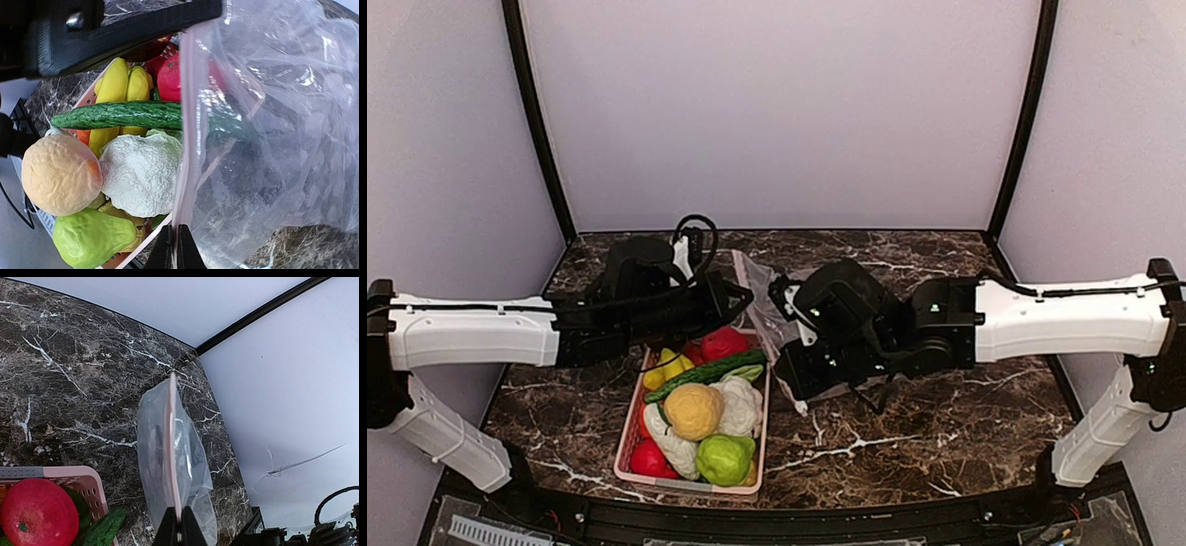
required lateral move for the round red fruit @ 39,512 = left
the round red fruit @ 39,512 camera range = 10.9 cm
